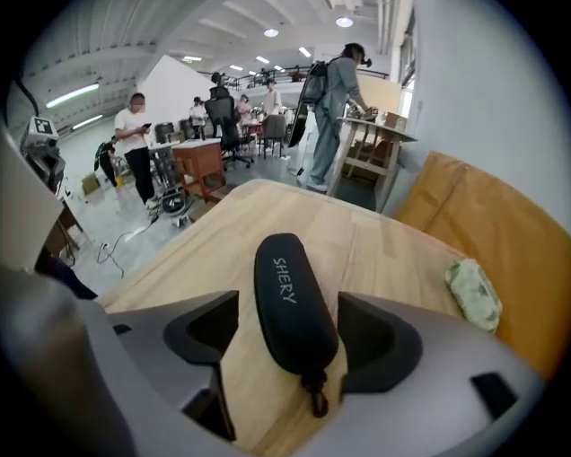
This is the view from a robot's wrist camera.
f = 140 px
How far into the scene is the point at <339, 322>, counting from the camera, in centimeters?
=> 8.2cm
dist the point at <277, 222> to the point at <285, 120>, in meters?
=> 2.369m
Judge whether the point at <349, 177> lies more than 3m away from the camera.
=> Nope
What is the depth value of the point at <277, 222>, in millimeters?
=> 273mm
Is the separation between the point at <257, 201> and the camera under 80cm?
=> Yep
